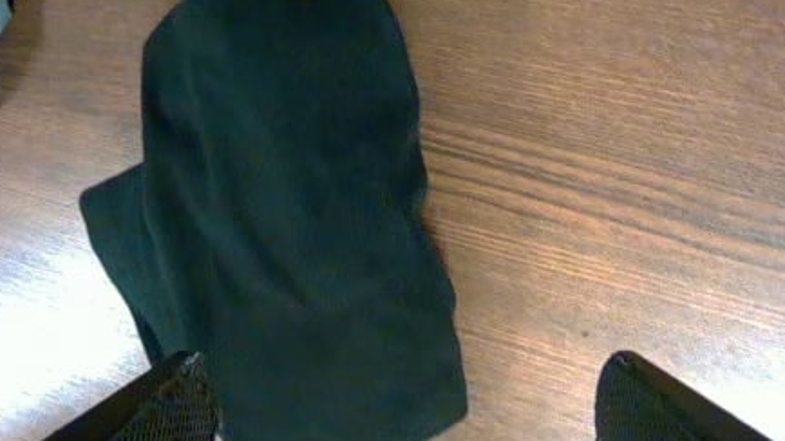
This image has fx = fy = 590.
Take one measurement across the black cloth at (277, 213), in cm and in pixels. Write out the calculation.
Actual size ≈ 17.7 cm
Endpoints: (104, 261), (423, 173)
Apparent size = √((423 - 104)² + (261 - 173)²) = 331 px
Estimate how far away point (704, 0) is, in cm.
26.6
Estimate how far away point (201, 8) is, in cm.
26.1
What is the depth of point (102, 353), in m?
0.376
